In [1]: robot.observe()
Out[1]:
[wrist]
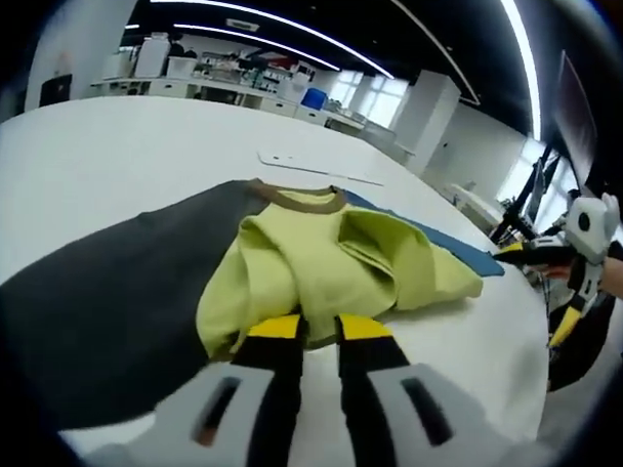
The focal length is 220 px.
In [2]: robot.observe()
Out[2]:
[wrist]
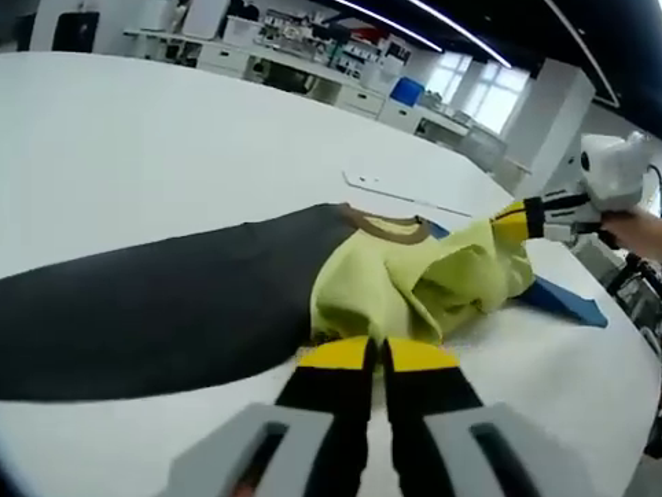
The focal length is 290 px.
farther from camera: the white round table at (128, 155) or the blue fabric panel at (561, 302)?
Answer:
the blue fabric panel
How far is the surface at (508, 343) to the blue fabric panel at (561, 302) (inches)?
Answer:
around 8.1 inches
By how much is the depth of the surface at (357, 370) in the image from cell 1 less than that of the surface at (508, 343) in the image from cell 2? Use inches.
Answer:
8.0 inches
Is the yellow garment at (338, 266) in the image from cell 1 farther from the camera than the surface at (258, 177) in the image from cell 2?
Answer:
no
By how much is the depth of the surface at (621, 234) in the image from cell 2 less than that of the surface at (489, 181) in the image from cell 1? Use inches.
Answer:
127.0 inches
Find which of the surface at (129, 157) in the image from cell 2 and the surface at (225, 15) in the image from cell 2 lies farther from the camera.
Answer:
the surface at (225, 15) in the image from cell 2
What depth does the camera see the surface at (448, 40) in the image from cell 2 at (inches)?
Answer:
around 200.3 inches
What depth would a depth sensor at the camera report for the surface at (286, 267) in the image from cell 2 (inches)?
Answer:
around 10.0 inches
